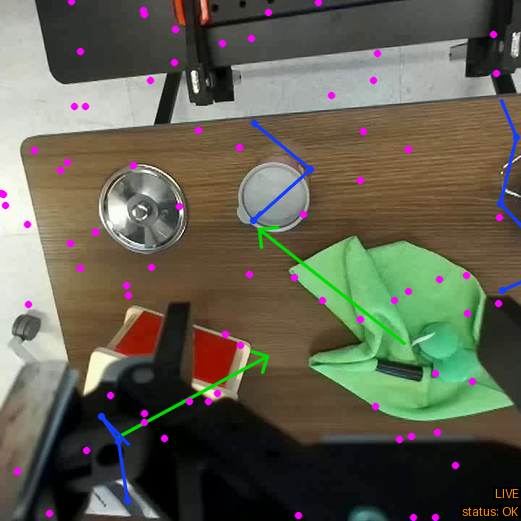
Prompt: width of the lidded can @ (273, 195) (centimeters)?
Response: 6.9

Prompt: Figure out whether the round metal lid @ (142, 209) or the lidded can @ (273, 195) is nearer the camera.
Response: lidded can

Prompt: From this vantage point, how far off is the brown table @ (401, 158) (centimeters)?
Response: 52.5

